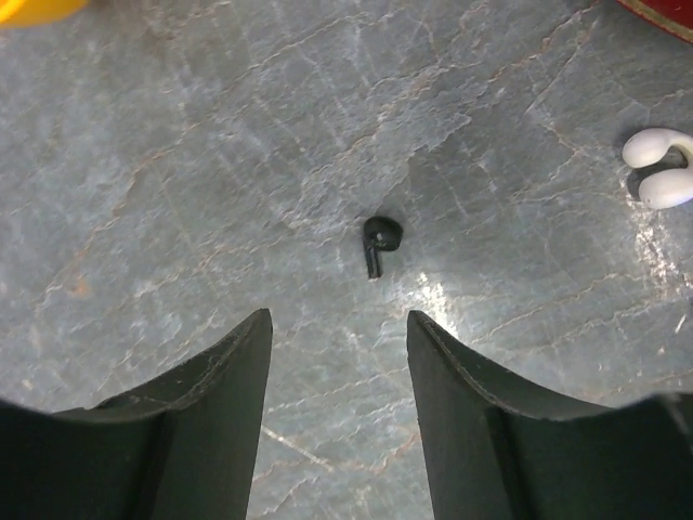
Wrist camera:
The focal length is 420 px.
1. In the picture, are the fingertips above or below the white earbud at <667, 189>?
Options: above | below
below
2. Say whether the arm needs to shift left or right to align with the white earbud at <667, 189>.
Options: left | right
right
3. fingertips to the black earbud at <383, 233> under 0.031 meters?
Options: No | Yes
No
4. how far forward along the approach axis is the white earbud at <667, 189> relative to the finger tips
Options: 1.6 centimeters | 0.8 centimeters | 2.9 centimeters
2.9 centimeters
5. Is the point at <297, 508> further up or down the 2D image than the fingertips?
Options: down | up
down
